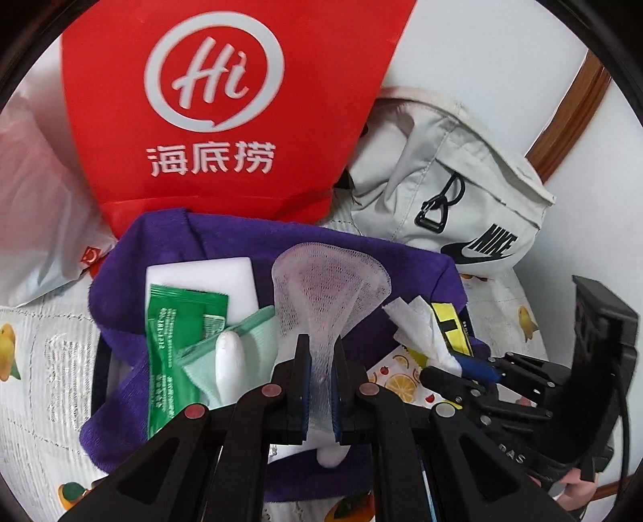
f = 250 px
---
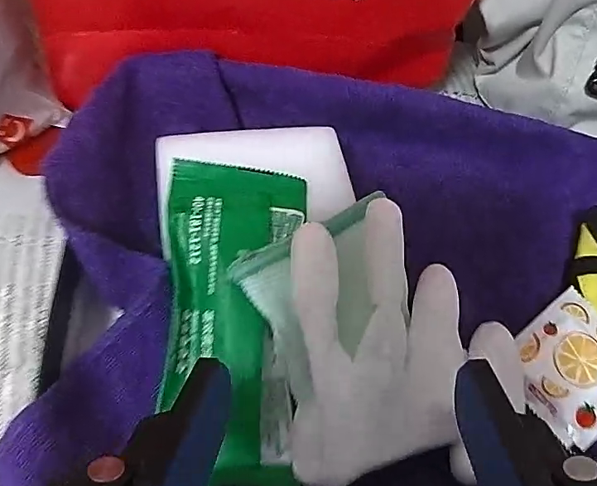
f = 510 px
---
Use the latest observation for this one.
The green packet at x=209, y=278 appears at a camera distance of 18 centimeters.
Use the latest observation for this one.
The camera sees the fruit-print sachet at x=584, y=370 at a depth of 21 centimeters.
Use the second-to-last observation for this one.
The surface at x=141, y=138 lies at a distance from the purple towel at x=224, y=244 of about 11 centimeters.
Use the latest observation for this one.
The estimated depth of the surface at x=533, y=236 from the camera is 27 centimeters.
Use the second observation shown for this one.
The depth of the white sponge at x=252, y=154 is 21 centimeters.
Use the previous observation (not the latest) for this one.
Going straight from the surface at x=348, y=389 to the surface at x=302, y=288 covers 6 centimeters.
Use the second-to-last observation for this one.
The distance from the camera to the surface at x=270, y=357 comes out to 14 centimeters.
